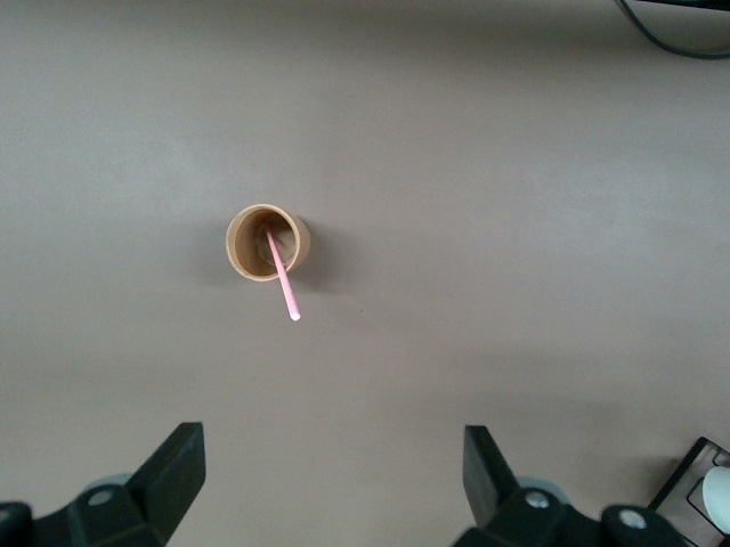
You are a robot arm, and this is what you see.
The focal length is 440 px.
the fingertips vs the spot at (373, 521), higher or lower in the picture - Higher
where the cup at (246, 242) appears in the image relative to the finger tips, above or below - Above
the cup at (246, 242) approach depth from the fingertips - 14.8in
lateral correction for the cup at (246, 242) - Left
